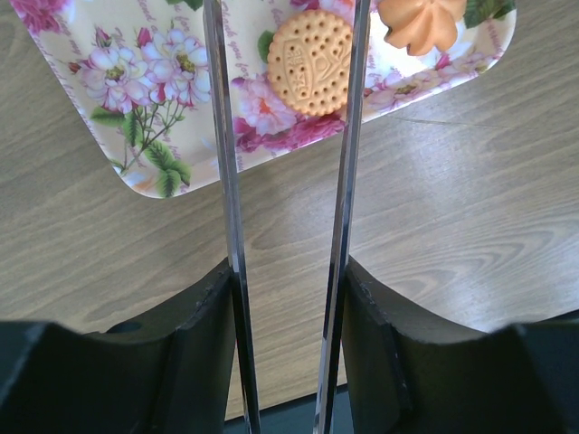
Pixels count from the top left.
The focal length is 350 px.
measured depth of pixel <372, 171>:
8.2 in.
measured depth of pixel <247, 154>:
7.6 in.
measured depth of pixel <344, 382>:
11.2 in.
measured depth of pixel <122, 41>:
6.9 in.
